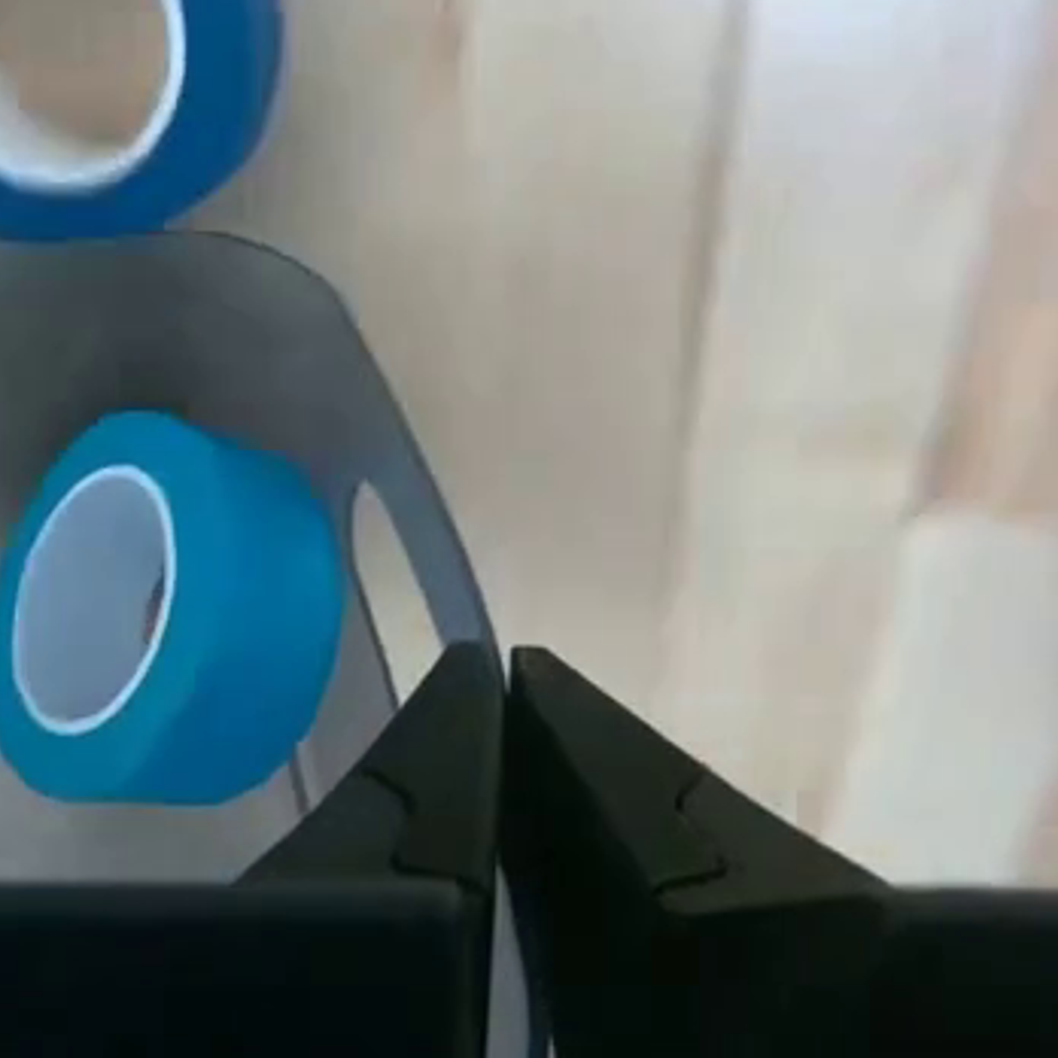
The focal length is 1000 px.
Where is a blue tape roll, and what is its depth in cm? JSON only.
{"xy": [196, 658], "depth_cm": 12.9}
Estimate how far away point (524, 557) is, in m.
0.195
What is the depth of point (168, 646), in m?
0.132
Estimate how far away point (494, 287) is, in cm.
17.0
